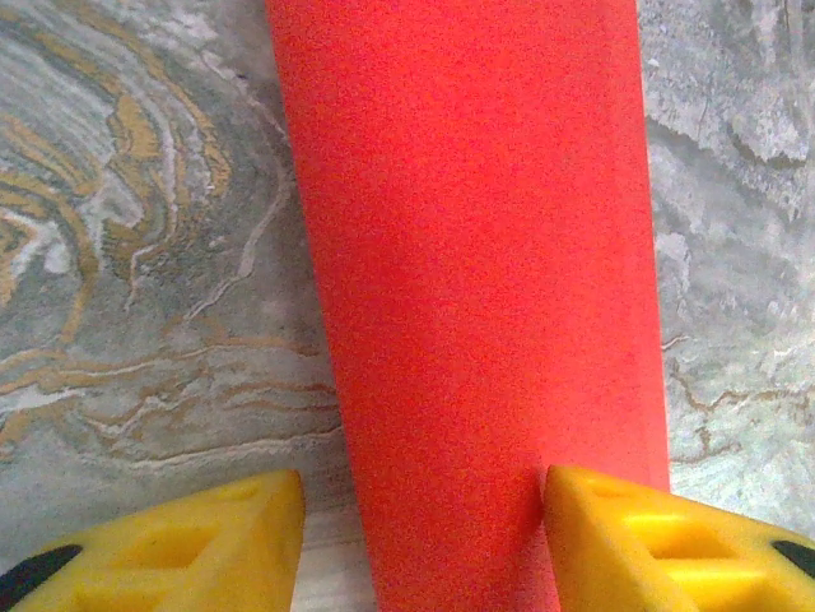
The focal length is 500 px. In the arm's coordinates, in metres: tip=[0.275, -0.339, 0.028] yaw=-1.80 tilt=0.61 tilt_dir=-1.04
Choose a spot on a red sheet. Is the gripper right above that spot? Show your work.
Red sheet: at (467, 134)
Where the gripper would land: (420, 495)
Offset right in the image ≈ 0.007 m
Offset up in the image ≈ 0.066 m
Image right, in the arm's axes = (cos(yaw), sin(yaw)) = (cos(-1.80), sin(-1.80)) = (-0.227, -0.974)
Image up, in the arm's axes = (-sin(yaw), cos(yaw)) = (0.974, -0.227)
Move = offset right × image right + offset up × image up = 0.007 × (-0.227, -0.974) + 0.066 × (0.974, -0.227) = (0.063, -0.022) m
New position = tip + move = (0.275, -0.339) + (0.063, -0.022) = (0.338, -0.361) m
Length of the move = √(0.063² + (-0.022)²) = 0.067 m
Lined up (within 0.02 m)? 0.067 ≥ 0.02, so no
